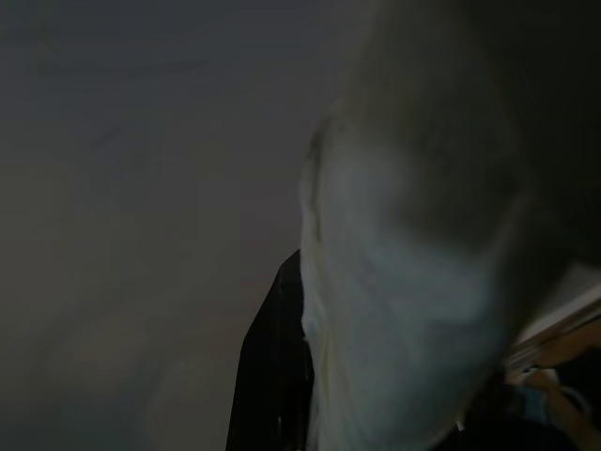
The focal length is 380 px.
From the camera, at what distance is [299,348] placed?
0.068 m

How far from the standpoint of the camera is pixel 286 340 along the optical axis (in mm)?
69

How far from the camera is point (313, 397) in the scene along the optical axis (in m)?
0.068

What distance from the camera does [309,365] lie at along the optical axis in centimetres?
6.7

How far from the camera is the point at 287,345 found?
0.226ft

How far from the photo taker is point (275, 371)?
2.62 inches

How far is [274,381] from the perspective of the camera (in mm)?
66
